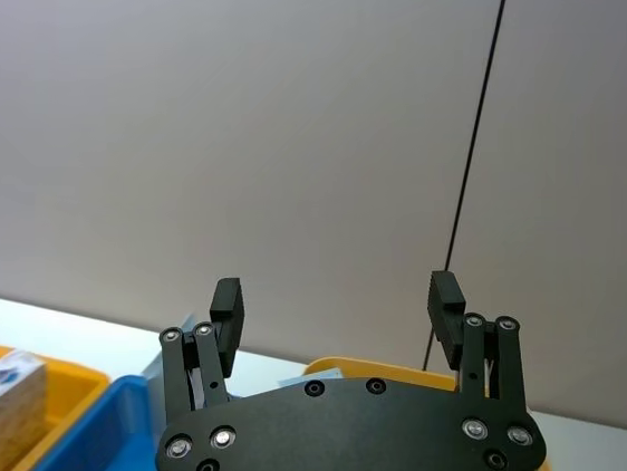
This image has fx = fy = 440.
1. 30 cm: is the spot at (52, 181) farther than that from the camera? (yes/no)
Yes
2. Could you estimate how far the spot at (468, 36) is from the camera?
39.2 cm, roughly.
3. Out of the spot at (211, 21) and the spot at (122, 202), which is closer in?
The nearer one is the spot at (211, 21).
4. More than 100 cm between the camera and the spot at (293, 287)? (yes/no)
No
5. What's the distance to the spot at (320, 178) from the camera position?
I'd say 46.3 cm.
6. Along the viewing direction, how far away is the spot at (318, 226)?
It's 48.4 cm away.
